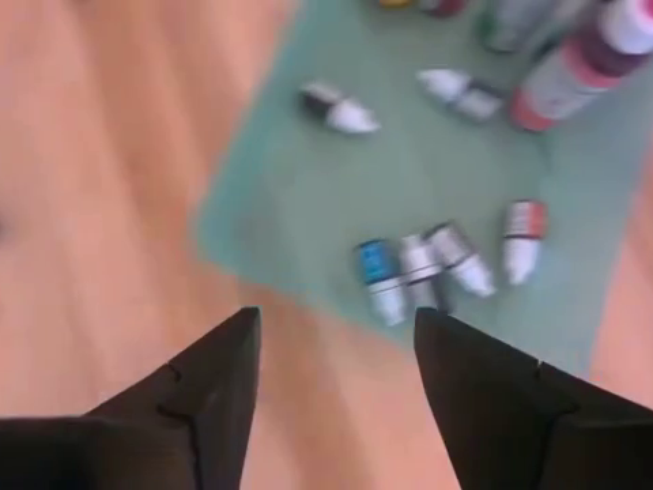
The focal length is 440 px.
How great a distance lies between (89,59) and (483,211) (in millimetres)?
262

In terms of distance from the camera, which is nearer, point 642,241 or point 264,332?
point 264,332

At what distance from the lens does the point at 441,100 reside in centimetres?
28.7

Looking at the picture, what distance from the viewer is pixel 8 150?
0.821ft

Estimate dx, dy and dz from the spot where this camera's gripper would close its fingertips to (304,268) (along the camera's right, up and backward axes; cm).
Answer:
(-1.7, 0.5, -15.1)

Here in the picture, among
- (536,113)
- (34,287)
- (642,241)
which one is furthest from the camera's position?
(642,241)

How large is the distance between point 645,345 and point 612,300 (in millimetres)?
32

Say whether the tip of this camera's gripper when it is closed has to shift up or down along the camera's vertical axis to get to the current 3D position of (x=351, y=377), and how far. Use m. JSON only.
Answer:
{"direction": "down", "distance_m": 0.057}

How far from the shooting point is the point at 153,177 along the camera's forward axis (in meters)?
0.258

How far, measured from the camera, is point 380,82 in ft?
0.931

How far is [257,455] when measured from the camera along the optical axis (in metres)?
0.242

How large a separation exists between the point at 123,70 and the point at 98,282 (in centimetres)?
13.2

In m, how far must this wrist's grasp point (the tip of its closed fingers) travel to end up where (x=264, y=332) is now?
0.151

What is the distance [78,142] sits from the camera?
25.6 cm

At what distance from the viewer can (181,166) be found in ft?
0.857

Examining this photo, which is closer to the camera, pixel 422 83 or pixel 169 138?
pixel 169 138

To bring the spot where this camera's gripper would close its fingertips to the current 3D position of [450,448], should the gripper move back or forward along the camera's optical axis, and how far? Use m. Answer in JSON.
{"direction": "back", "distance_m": 0.020}

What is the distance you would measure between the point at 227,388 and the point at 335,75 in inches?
9.71

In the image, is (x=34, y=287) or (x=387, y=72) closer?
(x=34, y=287)

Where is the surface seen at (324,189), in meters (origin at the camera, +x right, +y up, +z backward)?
(-0.002, 0.033, -0.269)

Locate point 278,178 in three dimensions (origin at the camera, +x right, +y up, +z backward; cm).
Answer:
(-3.0, 4.0, -26.7)

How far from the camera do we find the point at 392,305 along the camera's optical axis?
0.250 meters

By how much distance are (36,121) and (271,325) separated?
18.8 centimetres

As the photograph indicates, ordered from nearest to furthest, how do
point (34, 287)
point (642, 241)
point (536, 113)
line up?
point (34, 287)
point (536, 113)
point (642, 241)

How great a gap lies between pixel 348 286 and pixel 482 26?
188 mm

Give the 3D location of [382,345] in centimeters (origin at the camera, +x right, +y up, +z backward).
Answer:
(3.2, -5.8, -25.9)

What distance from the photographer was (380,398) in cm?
25.5
